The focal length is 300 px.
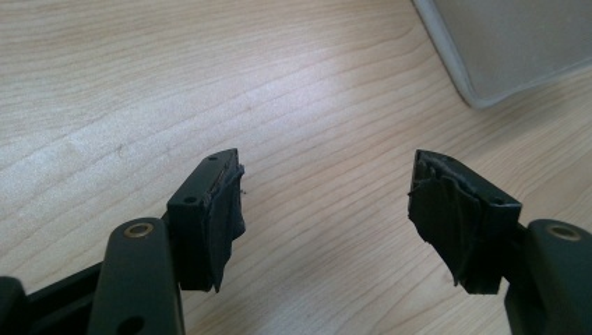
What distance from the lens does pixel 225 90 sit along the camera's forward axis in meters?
0.13

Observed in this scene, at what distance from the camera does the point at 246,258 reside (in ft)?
0.41

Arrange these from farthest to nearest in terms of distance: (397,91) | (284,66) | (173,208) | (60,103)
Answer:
1. (397,91)
2. (284,66)
3. (60,103)
4. (173,208)

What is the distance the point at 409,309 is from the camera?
14.5cm

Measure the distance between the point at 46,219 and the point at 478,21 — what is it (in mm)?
204

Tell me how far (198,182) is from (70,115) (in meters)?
0.07

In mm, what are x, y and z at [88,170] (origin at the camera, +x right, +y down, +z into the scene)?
(-76, 1, 109)

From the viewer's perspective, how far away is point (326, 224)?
5.41 inches

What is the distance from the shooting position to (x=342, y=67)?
0.15 meters

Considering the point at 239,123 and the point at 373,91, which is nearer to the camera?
the point at 239,123

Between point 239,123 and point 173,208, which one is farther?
point 239,123

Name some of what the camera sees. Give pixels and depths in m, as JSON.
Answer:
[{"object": "bin", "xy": [510, 49], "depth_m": 0.143}]

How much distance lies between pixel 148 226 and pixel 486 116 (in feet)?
0.63

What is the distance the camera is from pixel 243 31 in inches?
5.41

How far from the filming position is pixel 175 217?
2.71 inches

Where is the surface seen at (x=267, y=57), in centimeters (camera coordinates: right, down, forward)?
(-1.3, -5.1, 13.9)

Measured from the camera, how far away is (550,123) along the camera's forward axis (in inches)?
7.93
